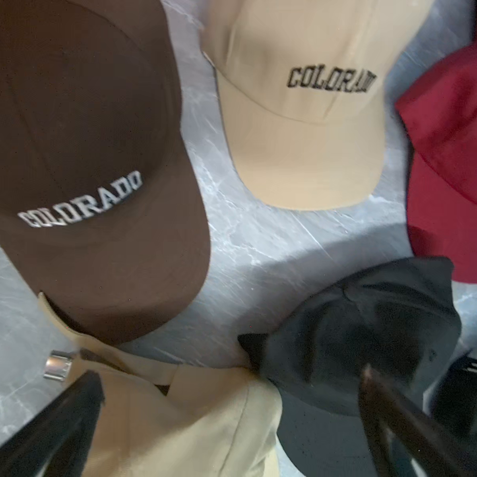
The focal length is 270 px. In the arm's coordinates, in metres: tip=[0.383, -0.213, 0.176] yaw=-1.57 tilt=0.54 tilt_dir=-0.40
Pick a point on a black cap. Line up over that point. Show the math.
Black cap: pixel (382, 320)
Going straight down, the gripper lands at: (194, 296)
Error right in the picture ≈ 0.150 m
Error up in the picture ≈ -0.015 m
Picture right, in the arm's axes = (cos(yaw), sin(yaw)) = (cos(-1.57), sin(-1.57)) = (0.001, -1.000)
Picture up, in the arm's axes = (-sin(yaw), cos(yaw)) = (1.000, 0.001)
Move = error right × picture right + error up × picture up = 0.150 × (0.001, -1.000) + (-0.015) × (1.000, 0.001) = (-0.015, -0.150) m
Target = tip + move = (0.383, -0.213) + (-0.015, -0.150) = (0.368, -0.363) m
Distance to move = √((-0.015)² + (-0.150)²) = 0.151 m
Lined up before moving (within 0.02 m)? 0.151 ≥ 0.02, so no
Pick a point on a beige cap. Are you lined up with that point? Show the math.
Beige cap: pixel (302, 58)
Going straight down, the gripper lands at: (194, 296)
Error right in the picture ≈ 0.077 m
Error up in the picture ≈ 0.179 m
Picture right, in the arm's axes = (cos(yaw), sin(yaw)) = (cos(-1.57), sin(-1.57)) = (0.001, -1.000)
Picture up, in the arm's axes = (-sin(yaw), cos(yaw)) = (1.000, 0.001)
Move = error right × picture right + error up × picture up = 0.077 × (0.001, -1.000) + 0.179 × (1.000, 0.001) = (0.179, -0.077) m
Target = tip + move = (0.383, -0.213) + (0.179, -0.077) = (0.562, -0.290) m
Distance to move = √(0.179² + (-0.077)²) = 0.195 m
Lined up (within 0.02 m)? 0.195 ≥ 0.02, so no
